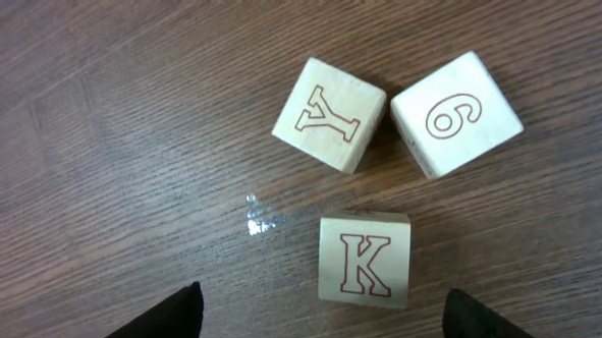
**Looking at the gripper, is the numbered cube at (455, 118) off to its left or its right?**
right

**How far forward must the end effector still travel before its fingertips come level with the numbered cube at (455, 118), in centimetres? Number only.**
3.1

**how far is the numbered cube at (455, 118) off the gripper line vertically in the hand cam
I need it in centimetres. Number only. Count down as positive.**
-4.6

